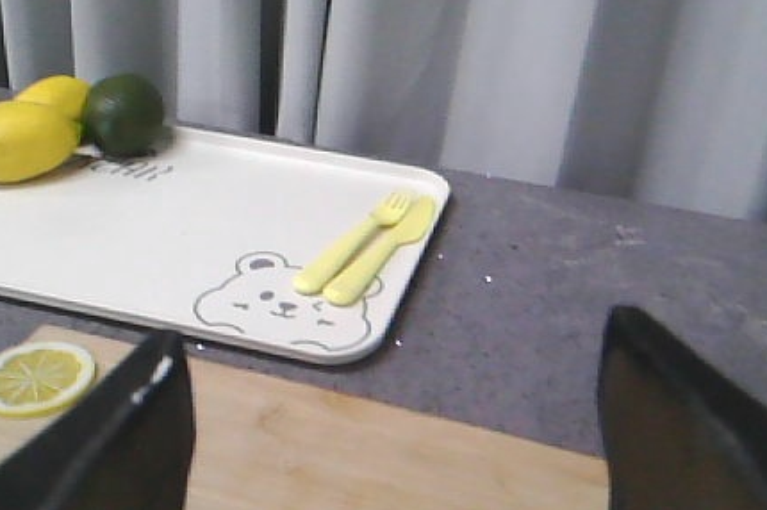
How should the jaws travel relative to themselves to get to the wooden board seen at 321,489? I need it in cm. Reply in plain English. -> About 3.5 cm to the left, 22.7 cm down and 23.4 cm forward.
